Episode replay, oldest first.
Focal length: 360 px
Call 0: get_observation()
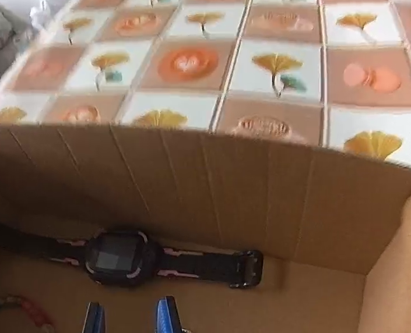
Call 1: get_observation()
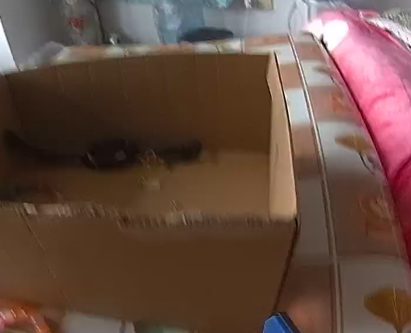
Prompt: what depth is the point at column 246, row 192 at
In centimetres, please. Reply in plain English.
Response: The z-distance from the camera to the point at column 246, row 192 is 33.4 centimeters.

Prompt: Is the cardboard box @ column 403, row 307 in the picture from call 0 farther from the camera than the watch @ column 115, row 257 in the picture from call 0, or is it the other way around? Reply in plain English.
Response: Comparing how far the cardboard box @ column 403, row 307 in the picture from call 0 and the watch @ column 115, row 257 in the picture from call 0 are from the camera, the farther is the watch.

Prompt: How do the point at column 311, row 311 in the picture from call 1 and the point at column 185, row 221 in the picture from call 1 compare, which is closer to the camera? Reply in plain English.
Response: Out of the point at column 311, row 311 in the picture from call 1 and the point at column 185, row 221 in the picture from call 1, closest to the camera is the point at column 185, row 221 in the picture from call 1.

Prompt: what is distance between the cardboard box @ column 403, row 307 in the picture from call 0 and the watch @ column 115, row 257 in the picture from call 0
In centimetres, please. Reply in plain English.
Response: Between the cardboard box @ column 403, row 307 in the picture from call 0 and the watch @ column 115, row 257 in the picture from call 0, the distance is 18.3 centimeters.

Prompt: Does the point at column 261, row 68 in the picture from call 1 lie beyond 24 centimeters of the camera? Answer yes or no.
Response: Yes.

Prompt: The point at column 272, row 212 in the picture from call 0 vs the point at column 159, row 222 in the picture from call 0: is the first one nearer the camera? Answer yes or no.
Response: Yes.

